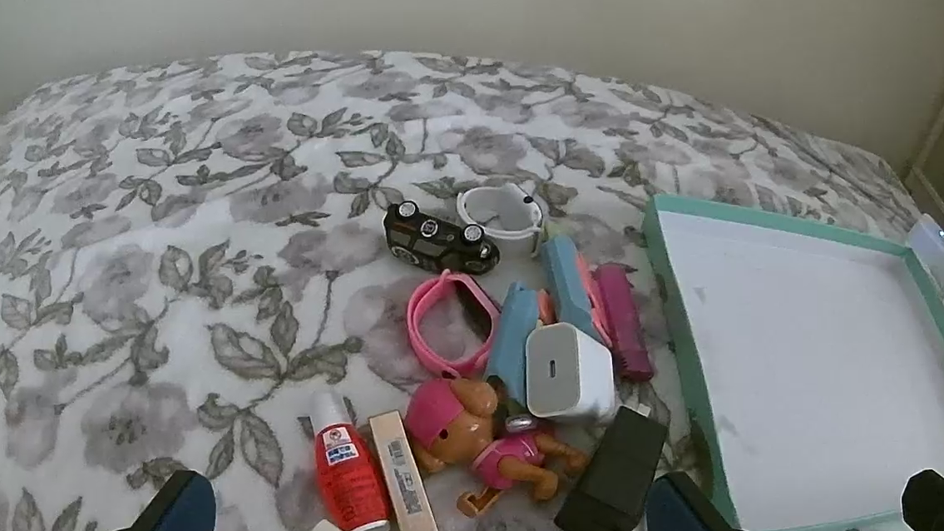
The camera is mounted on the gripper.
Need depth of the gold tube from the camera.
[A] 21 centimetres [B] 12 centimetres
A
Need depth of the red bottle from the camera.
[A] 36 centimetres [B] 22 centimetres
B
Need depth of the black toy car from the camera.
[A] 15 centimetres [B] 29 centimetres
B
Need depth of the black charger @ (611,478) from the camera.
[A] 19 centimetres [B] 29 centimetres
A
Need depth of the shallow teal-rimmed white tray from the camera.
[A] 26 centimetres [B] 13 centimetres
A
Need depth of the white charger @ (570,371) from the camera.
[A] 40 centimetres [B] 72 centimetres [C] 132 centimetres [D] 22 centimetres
D
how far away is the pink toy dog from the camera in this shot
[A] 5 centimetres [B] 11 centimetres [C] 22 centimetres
C
